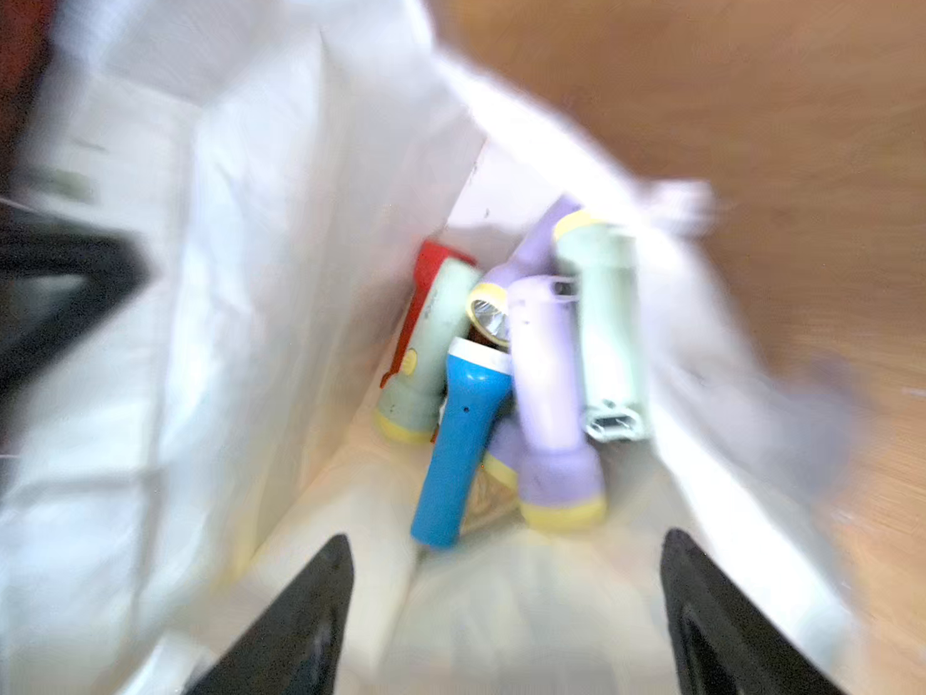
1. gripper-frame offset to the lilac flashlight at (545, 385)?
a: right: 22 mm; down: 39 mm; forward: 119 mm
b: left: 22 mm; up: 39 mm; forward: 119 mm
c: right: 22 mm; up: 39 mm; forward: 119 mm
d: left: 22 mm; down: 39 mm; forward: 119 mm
a
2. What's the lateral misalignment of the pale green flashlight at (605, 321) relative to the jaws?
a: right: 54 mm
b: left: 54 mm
a
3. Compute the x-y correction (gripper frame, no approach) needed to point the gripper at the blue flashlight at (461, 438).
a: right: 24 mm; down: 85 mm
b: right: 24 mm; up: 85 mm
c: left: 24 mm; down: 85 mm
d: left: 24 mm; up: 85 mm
c
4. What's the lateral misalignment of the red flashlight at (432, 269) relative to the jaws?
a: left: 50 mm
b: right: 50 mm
a
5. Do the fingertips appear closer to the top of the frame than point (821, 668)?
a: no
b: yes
b
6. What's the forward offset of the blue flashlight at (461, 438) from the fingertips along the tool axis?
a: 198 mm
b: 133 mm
b
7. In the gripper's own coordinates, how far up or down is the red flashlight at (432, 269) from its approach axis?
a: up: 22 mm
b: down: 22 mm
b
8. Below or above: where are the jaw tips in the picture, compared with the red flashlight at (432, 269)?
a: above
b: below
b
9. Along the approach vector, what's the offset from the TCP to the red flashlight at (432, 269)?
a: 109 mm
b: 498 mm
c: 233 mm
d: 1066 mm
c
